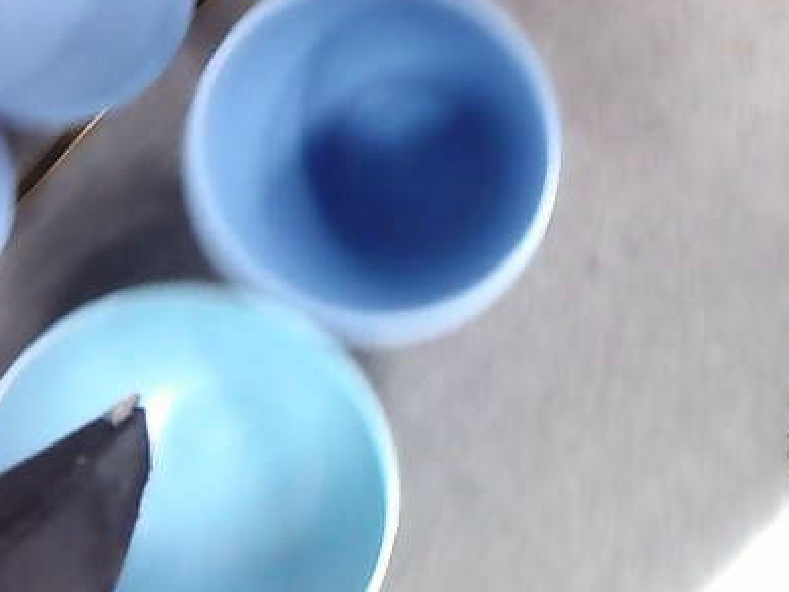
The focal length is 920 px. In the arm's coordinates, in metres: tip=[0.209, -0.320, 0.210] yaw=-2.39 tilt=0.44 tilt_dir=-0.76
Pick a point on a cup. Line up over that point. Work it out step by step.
Cup: pixel (371, 141)
Spot straight below the gripper: (497, 335)
Offset right in the picture ≈ -0.041 m
Offset up in the picture ≈ 0.066 m
Picture right, in the arm's axes = (cos(yaw), sin(yaw)) = (cos(-2.39), sin(-2.39)) = (-0.731, -0.683)
Picture up, in the arm's axes = (-sin(yaw), cos(yaw)) = (0.683, -0.731)
Move = offset right × picture right + offset up × picture up = -0.041 × (-0.731, -0.683) + 0.066 × (0.683, -0.731) = (0.075, -0.020) m
Goal = tip + move = (0.209, -0.320) + (0.075, -0.020) = (0.284, -0.340) m
Length of the move = √(0.075² + (-0.020)²) = 0.078 m
Lined up already (within 0.02 m)? 0.078 ≥ 0.02, so no
